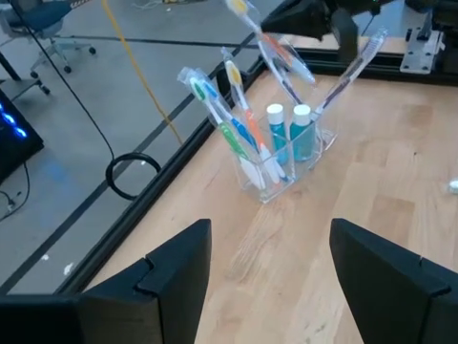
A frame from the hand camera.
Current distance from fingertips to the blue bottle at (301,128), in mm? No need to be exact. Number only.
332
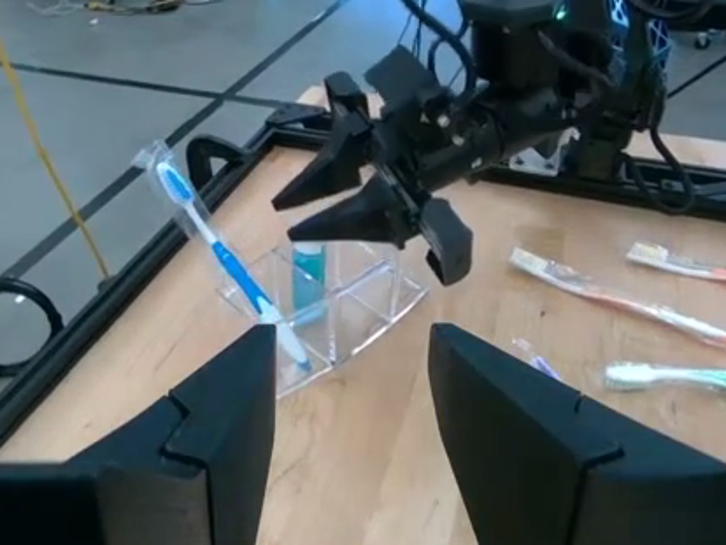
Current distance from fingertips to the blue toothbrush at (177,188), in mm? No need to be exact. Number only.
271
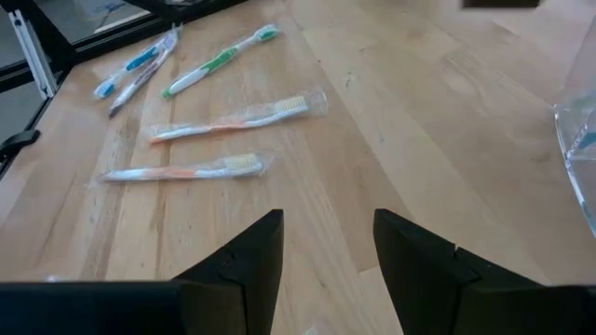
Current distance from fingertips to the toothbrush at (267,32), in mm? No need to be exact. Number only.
384
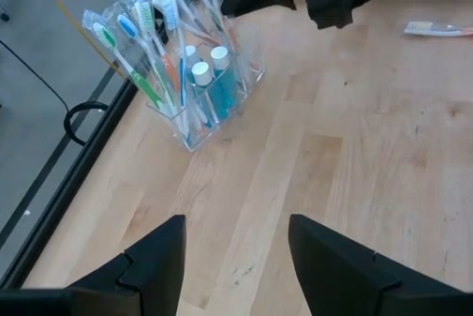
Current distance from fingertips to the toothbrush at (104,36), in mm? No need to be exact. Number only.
302
